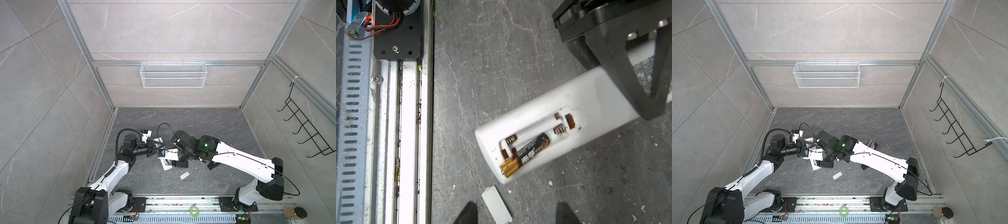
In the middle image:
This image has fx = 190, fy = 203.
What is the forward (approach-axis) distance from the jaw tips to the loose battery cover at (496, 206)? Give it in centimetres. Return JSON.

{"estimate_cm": 13.9}

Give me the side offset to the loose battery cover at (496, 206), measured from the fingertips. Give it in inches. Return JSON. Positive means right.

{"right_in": -1.3}

